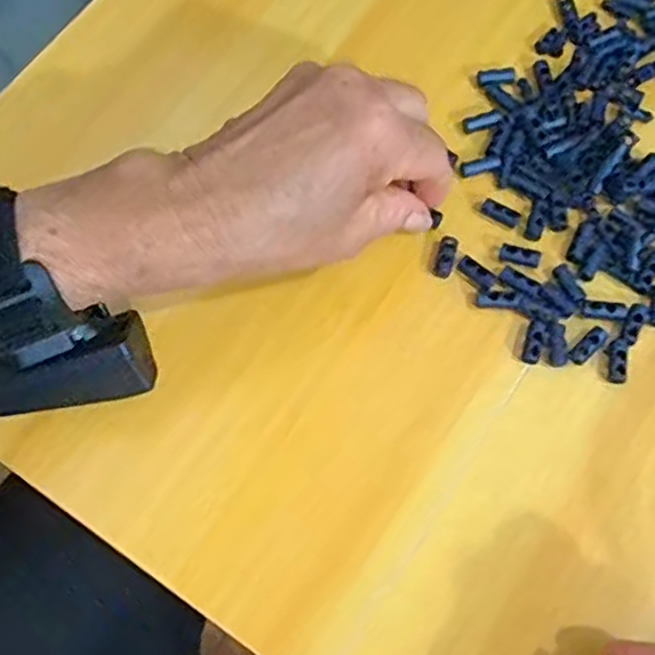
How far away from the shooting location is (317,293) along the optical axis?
325 millimetres

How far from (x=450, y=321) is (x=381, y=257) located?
0.044 m

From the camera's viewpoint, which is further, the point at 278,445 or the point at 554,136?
the point at 554,136

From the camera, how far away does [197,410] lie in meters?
0.310

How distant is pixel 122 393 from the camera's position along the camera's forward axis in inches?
11.90

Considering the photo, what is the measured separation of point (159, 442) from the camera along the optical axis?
30.6cm

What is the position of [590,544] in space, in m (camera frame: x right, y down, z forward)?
(0.105, 0.087, 0.280)

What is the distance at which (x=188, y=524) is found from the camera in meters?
0.294

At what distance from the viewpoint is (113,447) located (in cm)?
30.7

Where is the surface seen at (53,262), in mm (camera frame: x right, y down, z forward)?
(-92, -22, 244)

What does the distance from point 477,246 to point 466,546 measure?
133mm

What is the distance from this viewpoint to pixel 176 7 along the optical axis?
1.276 feet

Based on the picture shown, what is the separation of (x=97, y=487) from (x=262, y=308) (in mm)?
103

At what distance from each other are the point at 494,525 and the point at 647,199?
16.6cm

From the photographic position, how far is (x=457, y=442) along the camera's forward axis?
298 millimetres

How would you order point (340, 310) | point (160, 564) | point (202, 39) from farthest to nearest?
point (202, 39) → point (340, 310) → point (160, 564)

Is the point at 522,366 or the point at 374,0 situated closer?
the point at 522,366

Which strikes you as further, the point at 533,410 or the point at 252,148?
the point at 533,410

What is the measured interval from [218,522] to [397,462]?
78 millimetres

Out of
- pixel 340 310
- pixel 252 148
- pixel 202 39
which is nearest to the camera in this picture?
pixel 252 148

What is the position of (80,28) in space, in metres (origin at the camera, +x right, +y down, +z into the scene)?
(-0.130, -0.158, 0.390)

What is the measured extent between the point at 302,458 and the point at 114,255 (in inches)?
4.49

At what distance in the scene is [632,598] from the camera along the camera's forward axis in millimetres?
271
